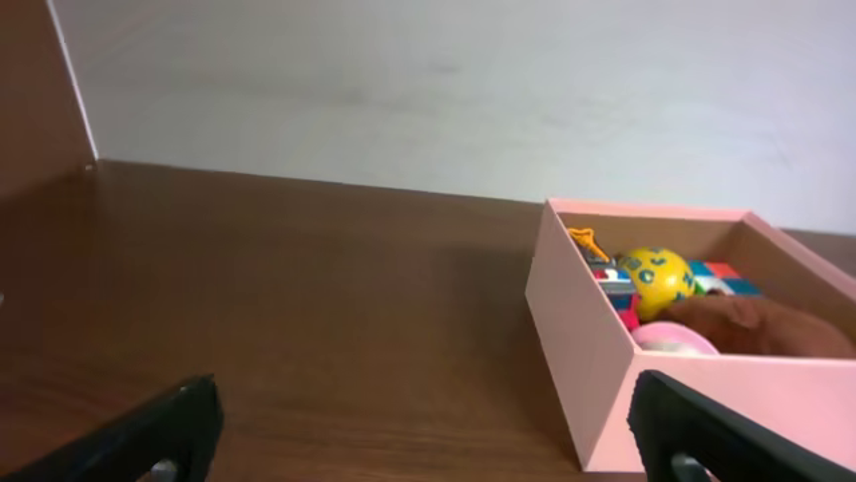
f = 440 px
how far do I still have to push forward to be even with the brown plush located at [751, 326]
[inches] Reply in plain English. Counting only the direction the gripper points, the brown plush located at [751, 326] is ahead of the jaw tips by 7 inches.
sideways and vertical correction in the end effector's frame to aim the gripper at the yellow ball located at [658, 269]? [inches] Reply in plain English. The sideways and vertical offset from the gripper's axis to the yellow ball located at [658, 269] is 7 inches right and 4 inches down.
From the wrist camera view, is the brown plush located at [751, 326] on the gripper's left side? No.
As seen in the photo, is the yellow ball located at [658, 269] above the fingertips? Yes.
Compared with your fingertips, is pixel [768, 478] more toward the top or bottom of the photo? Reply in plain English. Pixel [768, 478] is nearer the bottom of the photo than the fingertips.
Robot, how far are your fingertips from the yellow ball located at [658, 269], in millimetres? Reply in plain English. From the end effector fingertips to the yellow ball located at [658, 269] it is 324 millimetres.
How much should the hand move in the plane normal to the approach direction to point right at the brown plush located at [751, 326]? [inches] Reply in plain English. To center the brown plush located at [751, 326] on the tool axis, the gripper moves 9 inches right and 4 inches down.
